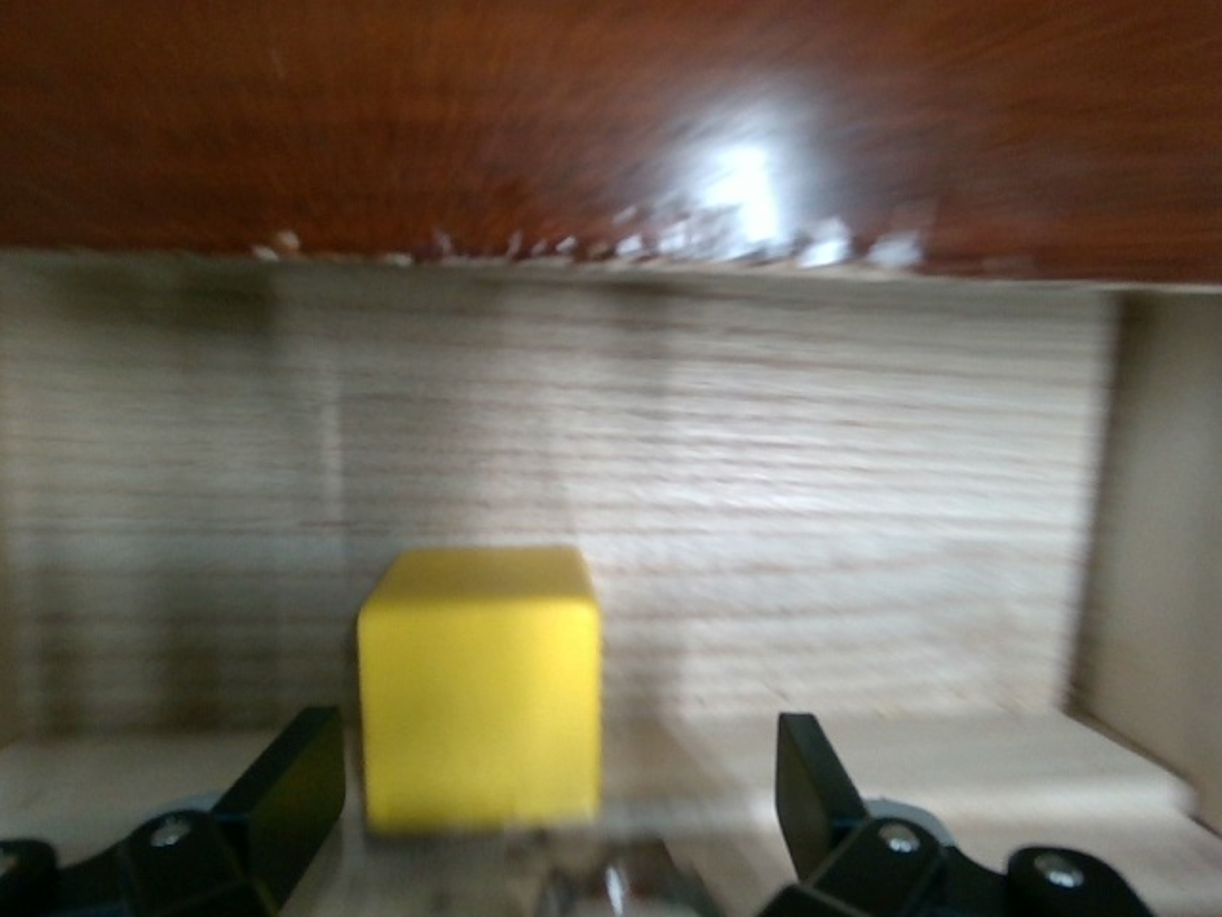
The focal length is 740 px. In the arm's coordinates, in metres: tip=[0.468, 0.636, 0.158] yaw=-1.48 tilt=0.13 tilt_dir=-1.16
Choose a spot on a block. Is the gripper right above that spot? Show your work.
Block: pixel (480, 688)
Going straight down, the gripper lands at: (567, 730)
Error right in the picture ≈ -0.019 m
Error up in the picture ≈ 0.014 m
Picture right, in the arm's axes = (cos(yaw), sin(yaw)) = (cos(-1.48), sin(-1.48)) = (0.091, -0.996)
Picture up, in the arm's axes = (-sin(yaw), cos(yaw)) = (0.996, 0.091)
Move = error right × picture right + error up × picture up = -0.019 × (0.091, -0.996) + 0.014 × (0.996, 0.091) = (0.012, 0.020) m
Goal = tip + move = (0.468, 0.636) + (0.012, 0.020) = (0.480, 0.656) m
Distance to move = √(0.012² + 0.020²) = 0.023 m
Lined up (within 0.02 m)? 0.023 ≥ 0.02, so no
